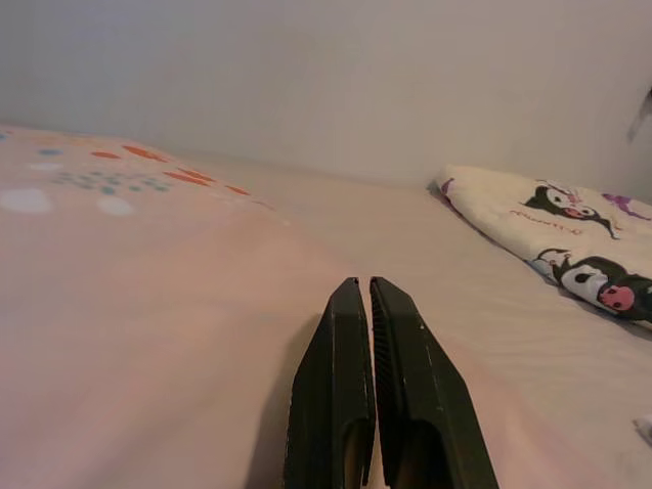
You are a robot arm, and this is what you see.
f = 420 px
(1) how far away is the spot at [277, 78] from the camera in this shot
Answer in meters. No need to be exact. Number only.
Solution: 0.83
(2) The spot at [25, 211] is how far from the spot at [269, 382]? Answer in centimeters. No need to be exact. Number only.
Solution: 12
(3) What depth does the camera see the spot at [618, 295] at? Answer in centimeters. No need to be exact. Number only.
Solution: 65
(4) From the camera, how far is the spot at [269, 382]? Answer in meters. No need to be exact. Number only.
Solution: 0.10
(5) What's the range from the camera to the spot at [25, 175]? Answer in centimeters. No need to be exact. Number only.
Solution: 19
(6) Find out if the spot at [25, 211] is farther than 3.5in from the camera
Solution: Yes
